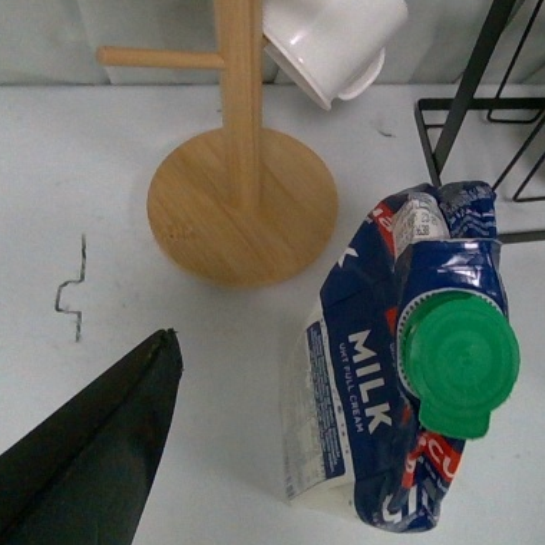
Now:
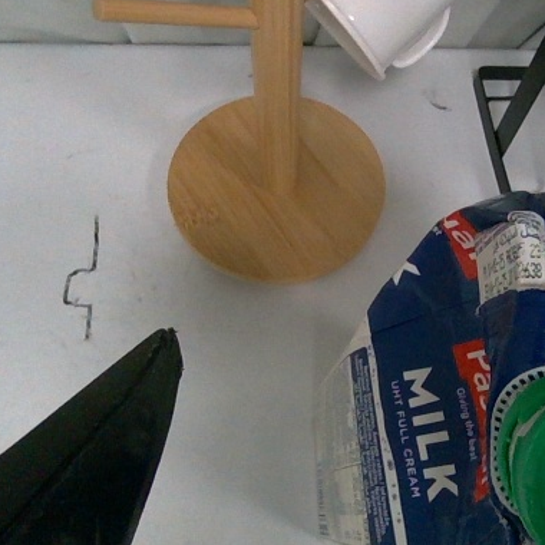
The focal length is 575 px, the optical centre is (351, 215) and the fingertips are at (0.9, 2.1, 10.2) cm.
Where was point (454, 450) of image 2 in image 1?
[388, 392]
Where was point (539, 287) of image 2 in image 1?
[426, 239]
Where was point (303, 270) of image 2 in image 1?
[268, 275]
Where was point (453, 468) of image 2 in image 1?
[388, 405]
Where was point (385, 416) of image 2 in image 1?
[334, 372]
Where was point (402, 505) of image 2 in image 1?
[349, 439]
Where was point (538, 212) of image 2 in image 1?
[431, 194]
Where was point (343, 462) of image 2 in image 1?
[303, 420]
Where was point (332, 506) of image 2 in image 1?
[295, 463]
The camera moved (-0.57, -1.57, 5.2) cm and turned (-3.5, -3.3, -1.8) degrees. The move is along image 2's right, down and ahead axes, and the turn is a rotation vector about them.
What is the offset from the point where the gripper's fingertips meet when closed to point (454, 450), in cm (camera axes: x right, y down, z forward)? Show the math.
In image 1: (388, 392)
Lens distortion: small
Corrected for the turn = (388, 392) rotated by (3.5, 3.3, 1.8) degrees = (416, 357)
Shift in y = 357 - 450 = -93 px
Pixels from centre = 357 - 215 = 142 px
Depth = (focal length × move down - pixels from centre × move ahead) / shift = (575 × (-1.57) - 142 × 5.2) / (-93) = (-902.75 - 738.4) / (-93) = -1641.15 / (-93) = 17.6 cm
Right of the camera = (x - centre x) × depth / focal length = (454 - 351) × 17.6 / 575 = 3.2 cm
Down from the camera = (y - centre y) × depth / focal length = (450 - 215) × 17.6 / 575 = 7.2 cm
From the fingertips = (right, down, depth) - fingertips = (3.2, 7.2, 17.6) - (0.9, 2.1, 10.2) = (2.3, 5.1, 7.4) cm
Would closing now pinch that exact spot? no
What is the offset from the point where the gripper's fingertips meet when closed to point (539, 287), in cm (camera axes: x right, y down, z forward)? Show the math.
In image 1: (426, 239)
Lens distortion: small
Corrected for the turn = (426, 239) rotated by (3.5, 3.3, 1.8) degrees = (460, 207)
Shift in y = 207 - 287 = -80 px
Pixels from centre = 207 - 215 = -8 px
Depth = (focal length × move down - pixels from centre × move ahead) / shift = (575 × (-1.57) - (-8) × 5.2) / (-80) = (-902.75 - (-41.6)) / (-80) = -861.15 / (-80) = 10.8 cm
Right of the camera = (x - centre x) × depth / focal length = (539 - 351) × 10.8 / 575 = 3.5 cm
Down from the camera = (y - centre y) × depth / focal length = (287 - 215) × 10.8 / 575 = 1.4 cm
From the fingertips = (right, down, depth) - fingertips = (3.5, 1.4, 10.8) - (0.9, 2.1, 10.2) = (2.6, -0.7, 0.6) cm
Would closing now pinch that exact spot? maybe
